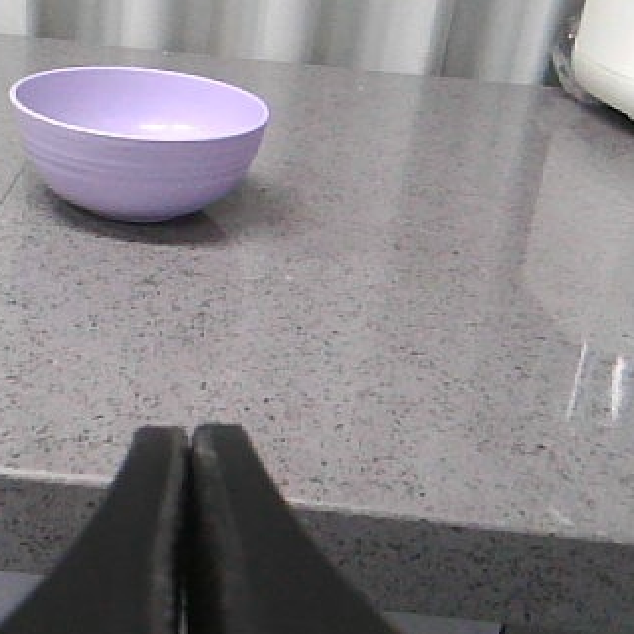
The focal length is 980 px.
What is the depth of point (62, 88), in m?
0.55
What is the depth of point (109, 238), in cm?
48.8
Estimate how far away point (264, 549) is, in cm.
8.8
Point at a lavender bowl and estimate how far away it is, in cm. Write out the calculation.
Position in the image: (139, 145)
Edges: (24, 144), (258, 144)
Apparent size = 258 - 24 = 234 px
Physical size ≈ 11.5 cm
Distance from the camera = focal length * physical size / apparent size = 980 * 11.5 / 234 = 48.2 cm
